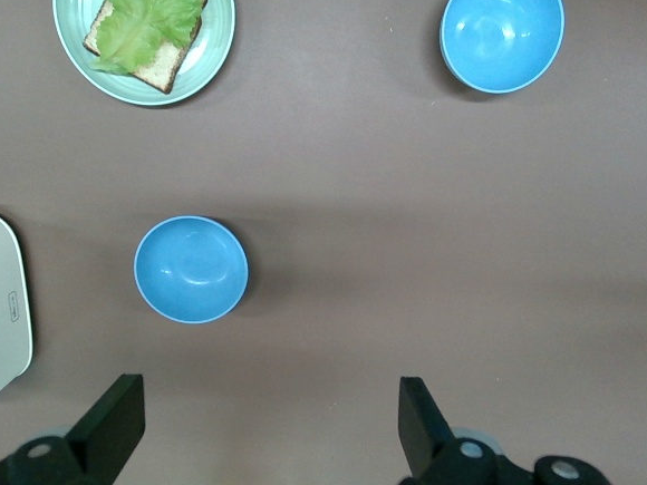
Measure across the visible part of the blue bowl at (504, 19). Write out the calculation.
Physical size ≈ 13.3 cm
Opposite edges: (449, 0), (556, 53)
Size in pixels = √((556 - 449)² + (53 - 0)²) = 119 px
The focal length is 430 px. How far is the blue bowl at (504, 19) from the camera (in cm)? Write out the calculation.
Depth = focal length × physical size / size in pixels = 430 × 13.3 / 119 = 48.1 cm
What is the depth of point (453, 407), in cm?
61.5
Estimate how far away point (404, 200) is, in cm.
54.9
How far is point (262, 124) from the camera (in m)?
0.525
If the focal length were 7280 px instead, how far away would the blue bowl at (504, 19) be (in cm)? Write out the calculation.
Depth = focal length × physical size / size in pixels = 7280 × 13.3 / 119 = 813.6 cm
